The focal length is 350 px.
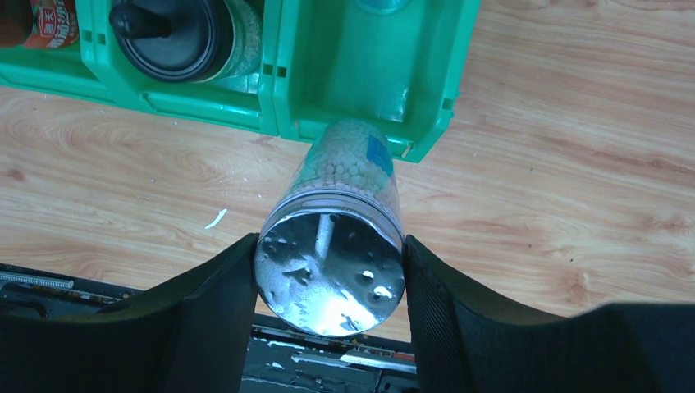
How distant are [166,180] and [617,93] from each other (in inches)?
16.65

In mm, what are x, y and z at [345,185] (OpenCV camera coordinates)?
(-1, -4, 136)

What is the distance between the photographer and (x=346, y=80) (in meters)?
0.306

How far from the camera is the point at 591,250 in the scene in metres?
0.359

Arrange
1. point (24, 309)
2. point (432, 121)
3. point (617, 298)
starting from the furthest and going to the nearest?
1. point (24, 309)
2. point (617, 298)
3. point (432, 121)

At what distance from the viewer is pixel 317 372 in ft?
1.426

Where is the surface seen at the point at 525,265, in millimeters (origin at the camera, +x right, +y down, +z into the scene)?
(186, 72, 369)

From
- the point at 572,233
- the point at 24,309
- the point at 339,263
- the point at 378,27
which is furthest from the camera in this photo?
the point at 24,309

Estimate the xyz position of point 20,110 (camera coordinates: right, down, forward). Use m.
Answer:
(-0.311, -0.082, 0.330)

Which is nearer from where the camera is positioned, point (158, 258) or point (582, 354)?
point (582, 354)

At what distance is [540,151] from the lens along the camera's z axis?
324 mm

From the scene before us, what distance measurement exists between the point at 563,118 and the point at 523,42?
7.7 centimetres

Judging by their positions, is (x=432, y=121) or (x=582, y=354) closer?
(x=582, y=354)

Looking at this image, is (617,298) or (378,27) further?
(617,298)

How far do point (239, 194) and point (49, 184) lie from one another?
0.650 feet

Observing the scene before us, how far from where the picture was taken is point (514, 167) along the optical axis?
0.331 metres

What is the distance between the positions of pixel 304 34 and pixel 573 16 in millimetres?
217

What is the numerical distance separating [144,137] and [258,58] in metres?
0.148

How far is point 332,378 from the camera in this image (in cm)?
43.8

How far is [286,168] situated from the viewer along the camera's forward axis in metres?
0.340

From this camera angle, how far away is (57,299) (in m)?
0.413

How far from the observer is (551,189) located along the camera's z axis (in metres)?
0.338

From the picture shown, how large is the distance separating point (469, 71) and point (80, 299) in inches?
19.46
